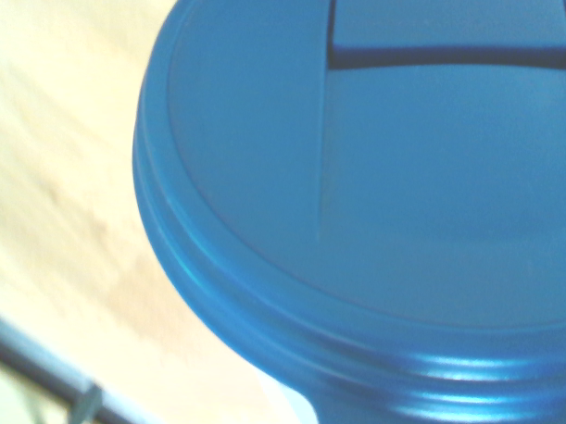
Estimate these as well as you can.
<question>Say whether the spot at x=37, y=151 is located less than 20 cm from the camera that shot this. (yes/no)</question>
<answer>No.</answer>
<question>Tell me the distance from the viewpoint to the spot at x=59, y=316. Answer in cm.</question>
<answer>Approximately 39.3 cm.</answer>
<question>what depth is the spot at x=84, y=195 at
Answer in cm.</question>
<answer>Approximately 38.2 cm.</answer>
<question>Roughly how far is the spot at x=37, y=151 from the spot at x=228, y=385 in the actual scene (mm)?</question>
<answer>Approximately 205 mm.</answer>
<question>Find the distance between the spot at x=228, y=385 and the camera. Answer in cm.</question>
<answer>Approximately 39.3 cm.</answer>
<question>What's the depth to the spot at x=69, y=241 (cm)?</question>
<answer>Approximately 38.5 cm.</answer>
